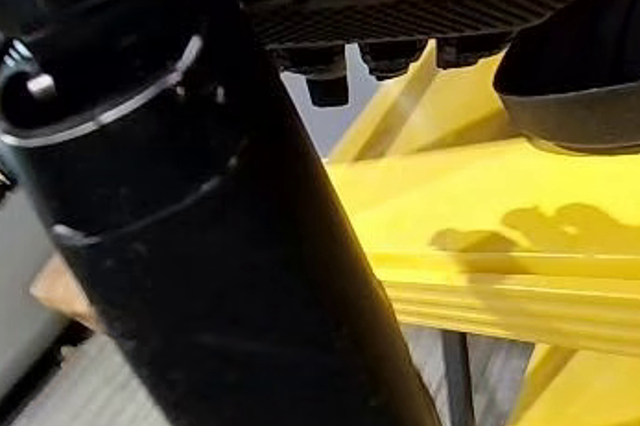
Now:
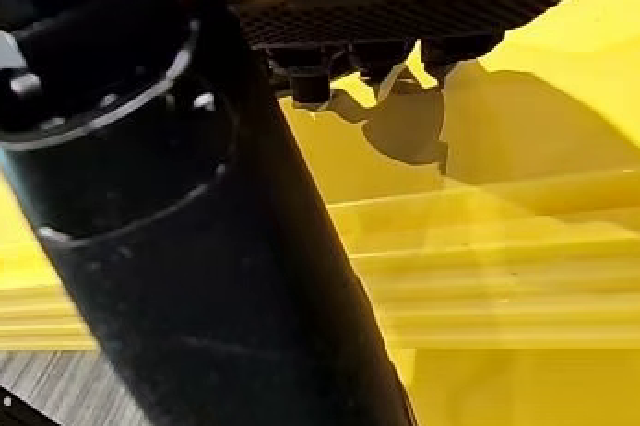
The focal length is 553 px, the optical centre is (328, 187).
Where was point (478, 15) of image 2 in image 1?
on the gripper
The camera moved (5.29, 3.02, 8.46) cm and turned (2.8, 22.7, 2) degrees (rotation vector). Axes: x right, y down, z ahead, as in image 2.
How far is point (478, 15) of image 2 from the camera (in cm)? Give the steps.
Match in image 1: it moves with the camera, so can't triangulate
Depth ≈ 7.2 cm
